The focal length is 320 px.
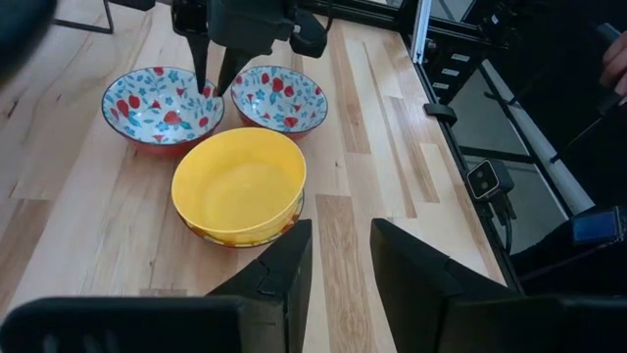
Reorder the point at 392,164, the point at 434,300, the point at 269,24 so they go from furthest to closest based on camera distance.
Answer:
the point at 392,164, the point at 269,24, the point at 434,300

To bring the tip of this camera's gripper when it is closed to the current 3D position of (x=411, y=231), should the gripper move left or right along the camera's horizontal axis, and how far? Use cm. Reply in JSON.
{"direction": "right", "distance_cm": 10.9}

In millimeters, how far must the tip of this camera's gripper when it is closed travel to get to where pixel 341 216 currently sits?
272

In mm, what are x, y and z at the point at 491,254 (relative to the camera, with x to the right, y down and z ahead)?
(224, 95, 402)

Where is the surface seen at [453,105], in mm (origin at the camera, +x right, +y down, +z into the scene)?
(940, -507, 2159)

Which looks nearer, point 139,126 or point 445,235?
point 139,126

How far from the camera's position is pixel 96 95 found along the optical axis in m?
0.389

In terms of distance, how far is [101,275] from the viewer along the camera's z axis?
27.7 cm

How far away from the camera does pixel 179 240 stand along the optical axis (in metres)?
0.313

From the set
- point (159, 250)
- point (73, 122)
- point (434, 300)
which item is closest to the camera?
point (434, 300)

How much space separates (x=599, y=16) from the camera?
1.785 meters

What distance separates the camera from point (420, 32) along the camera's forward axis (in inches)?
25.19

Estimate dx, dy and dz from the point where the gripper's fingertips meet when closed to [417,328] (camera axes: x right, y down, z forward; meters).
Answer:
(0.013, 0.015, -0.038)

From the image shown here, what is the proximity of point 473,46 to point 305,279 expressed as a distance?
0.830 metres

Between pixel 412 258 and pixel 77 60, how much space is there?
0.509m

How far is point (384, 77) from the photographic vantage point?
57.8 centimetres

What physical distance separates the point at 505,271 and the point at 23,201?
1.738 feet

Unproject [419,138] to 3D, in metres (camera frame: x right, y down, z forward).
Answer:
(0.165, -0.065, 0.501)

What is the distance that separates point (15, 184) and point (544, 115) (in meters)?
2.594

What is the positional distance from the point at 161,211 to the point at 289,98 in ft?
0.730

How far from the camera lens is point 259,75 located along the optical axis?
16.43 inches

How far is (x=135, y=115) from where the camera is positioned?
0.361 m

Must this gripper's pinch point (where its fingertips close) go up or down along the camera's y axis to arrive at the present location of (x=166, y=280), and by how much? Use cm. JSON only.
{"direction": "down", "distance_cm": 7.3}

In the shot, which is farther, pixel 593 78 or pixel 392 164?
pixel 593 78

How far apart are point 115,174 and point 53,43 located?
0.784ft

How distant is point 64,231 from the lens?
0.950 ft

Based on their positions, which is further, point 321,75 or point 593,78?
point 593,78
